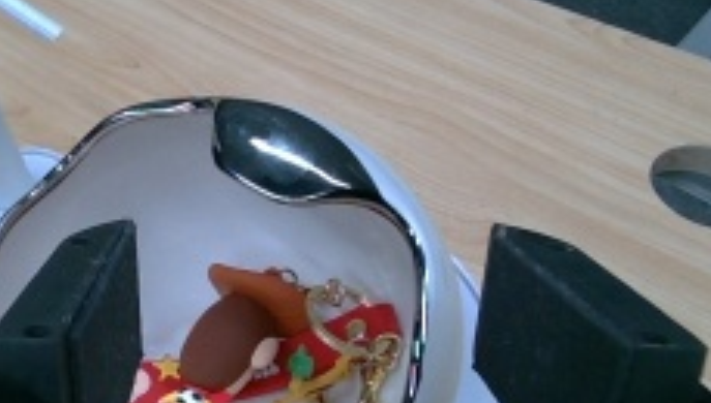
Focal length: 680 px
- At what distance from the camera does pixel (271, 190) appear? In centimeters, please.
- Measured from the camera, pixel (271, 190) is 15.8 cm away.
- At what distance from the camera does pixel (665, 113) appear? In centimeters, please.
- Measured from the camera, pixel (665, 113) is 35.4 cm away.
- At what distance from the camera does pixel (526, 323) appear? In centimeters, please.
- Measured from the camera, pixel (526, 323) is 9.5 cm away.
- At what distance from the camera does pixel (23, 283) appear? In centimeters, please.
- Measured from the camera, pixel (23, 283) is 18.7 cm away.
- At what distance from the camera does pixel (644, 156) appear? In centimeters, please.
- Measured from the camera, pixel (644, 156) is 33.5 cm away.
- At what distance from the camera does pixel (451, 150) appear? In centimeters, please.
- Measured from the camera, pixel (451, 150) is 33.3 cm away.
